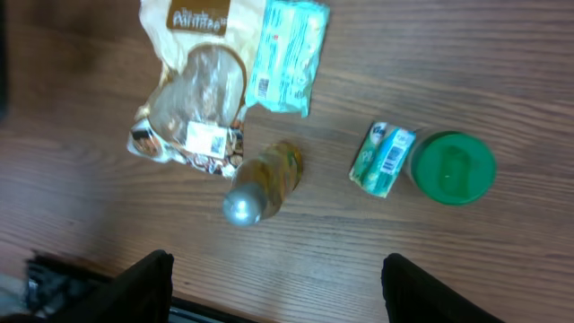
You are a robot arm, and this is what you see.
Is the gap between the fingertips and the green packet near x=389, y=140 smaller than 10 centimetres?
Nope
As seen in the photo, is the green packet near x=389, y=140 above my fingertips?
Yep.
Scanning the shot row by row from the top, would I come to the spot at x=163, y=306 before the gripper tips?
Nope.
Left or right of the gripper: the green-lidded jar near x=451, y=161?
Should be right.
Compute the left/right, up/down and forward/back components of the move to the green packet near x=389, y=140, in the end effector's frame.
In the tool frame, the offset from the fingertips to the green packet near x=389, y=140 is 4.1 inches to the right, 1.3 inches down and 8.1 inches forward.
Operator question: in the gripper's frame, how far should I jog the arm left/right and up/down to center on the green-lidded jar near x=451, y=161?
Move 5.7 inches to the right and 1.4 inches down.
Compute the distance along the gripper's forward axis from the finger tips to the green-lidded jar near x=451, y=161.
Something like 6.3 inches.
